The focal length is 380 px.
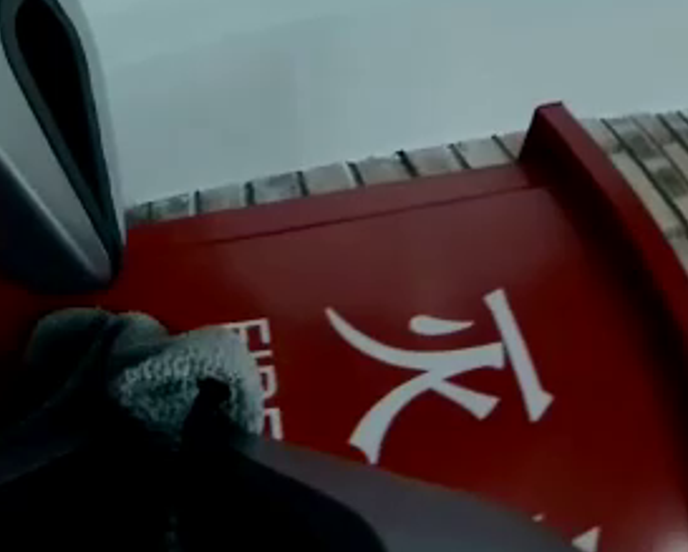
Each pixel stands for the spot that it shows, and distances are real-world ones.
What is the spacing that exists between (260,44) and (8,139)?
0.308 m

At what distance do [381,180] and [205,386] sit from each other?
0.365 m

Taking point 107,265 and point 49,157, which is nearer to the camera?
point 49,157

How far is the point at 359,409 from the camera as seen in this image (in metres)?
0.115

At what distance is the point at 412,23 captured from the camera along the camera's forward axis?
346mm

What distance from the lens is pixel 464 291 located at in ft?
0.450

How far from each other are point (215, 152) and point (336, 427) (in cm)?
33.9

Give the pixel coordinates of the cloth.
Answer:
(122, 359)

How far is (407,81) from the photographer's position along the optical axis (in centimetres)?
38.7

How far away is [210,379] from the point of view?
9.5 centimetres

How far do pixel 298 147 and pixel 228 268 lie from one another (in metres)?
0.302

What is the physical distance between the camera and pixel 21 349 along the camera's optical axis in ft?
0.358

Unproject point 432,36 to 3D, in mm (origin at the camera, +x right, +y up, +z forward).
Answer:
(103, 226, 362)

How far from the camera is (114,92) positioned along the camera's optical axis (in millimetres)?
279

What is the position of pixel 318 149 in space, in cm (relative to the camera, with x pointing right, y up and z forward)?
(-2.2, 13.6, 41.6)

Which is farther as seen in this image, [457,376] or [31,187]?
[457,376]

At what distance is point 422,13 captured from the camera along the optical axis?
343mm

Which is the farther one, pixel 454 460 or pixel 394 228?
pixel 394 228
